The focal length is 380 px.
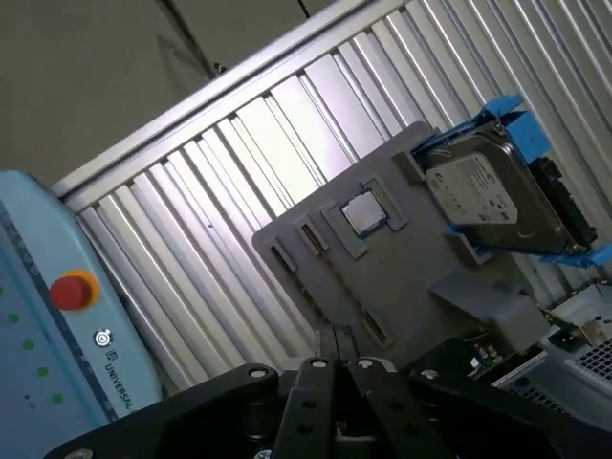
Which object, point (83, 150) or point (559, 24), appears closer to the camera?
point (559, 24)

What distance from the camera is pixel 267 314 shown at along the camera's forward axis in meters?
0.377

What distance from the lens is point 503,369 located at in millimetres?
345

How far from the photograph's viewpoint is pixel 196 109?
0.363 meters

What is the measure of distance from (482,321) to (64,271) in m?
0.348

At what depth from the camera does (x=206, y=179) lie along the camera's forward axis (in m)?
0.368

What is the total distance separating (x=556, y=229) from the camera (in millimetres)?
234

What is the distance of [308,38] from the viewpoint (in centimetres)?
36.5

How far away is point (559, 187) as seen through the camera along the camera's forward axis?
0.741 feet

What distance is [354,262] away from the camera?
0.369 m

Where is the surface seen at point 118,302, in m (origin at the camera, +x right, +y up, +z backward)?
(-0.173, -0.063, -0.343)

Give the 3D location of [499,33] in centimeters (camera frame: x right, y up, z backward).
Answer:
(19.2, 20.0, -37.3)

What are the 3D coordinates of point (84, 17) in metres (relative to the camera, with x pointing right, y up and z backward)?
(-0.640, 0.622, -1.075)

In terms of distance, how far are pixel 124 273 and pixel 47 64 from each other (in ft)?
3.454

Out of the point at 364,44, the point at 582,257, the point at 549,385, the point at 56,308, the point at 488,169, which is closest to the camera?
the point at 582,257

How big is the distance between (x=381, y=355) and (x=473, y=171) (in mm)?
199

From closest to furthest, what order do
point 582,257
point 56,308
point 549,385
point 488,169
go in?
point 582,257, point 488,169, point 549,385, point 56,308

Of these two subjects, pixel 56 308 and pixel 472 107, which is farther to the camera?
pixel 472 107

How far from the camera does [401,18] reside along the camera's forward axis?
367mm

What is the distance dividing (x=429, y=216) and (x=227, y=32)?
3.015 feet

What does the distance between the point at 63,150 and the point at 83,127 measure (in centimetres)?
9.0

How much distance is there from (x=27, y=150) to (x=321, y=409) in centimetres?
133.1
